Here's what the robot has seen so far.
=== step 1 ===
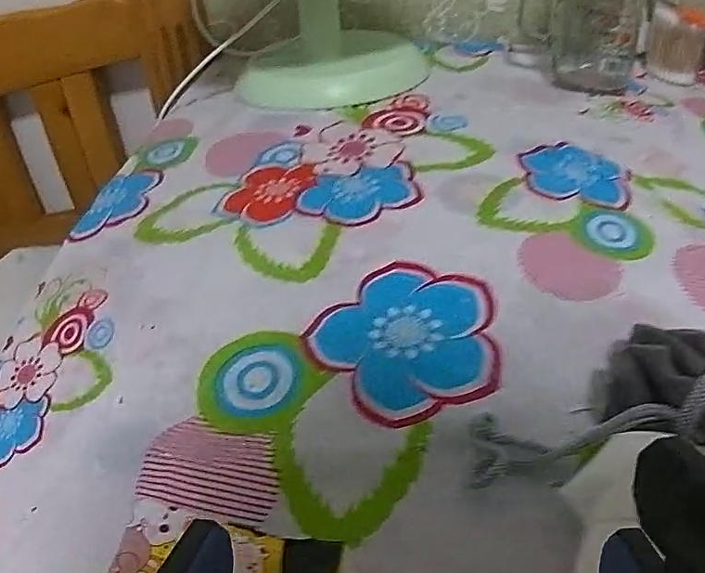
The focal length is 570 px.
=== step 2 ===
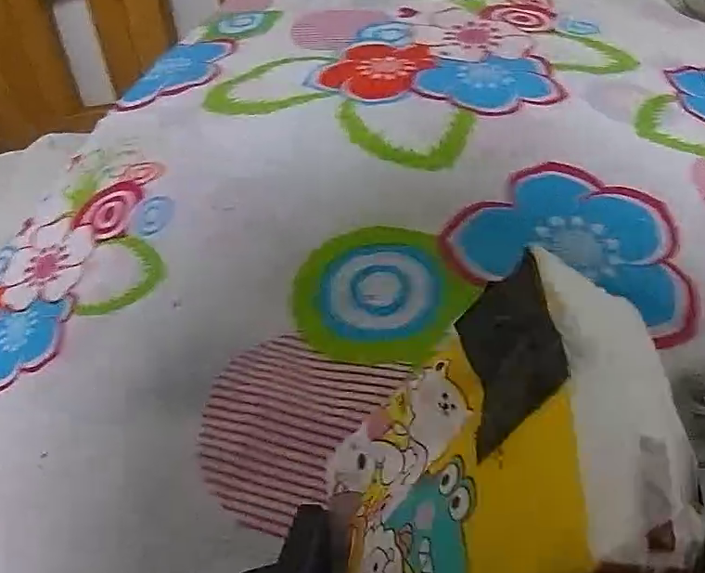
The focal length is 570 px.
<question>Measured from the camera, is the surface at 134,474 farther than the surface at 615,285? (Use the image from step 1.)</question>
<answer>No</answer>
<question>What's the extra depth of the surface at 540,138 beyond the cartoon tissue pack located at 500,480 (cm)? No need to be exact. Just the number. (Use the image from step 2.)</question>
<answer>16</answer>
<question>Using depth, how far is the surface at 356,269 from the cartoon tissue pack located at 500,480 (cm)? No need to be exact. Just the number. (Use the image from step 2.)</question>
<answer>12</answer>
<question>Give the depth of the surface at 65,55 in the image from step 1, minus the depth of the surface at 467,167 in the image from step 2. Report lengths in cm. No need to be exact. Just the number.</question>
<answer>35</answer>
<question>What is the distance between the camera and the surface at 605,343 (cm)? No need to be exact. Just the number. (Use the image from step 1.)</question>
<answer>23</answer>
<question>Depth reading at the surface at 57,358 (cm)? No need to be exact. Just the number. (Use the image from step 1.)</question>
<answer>25</answer>
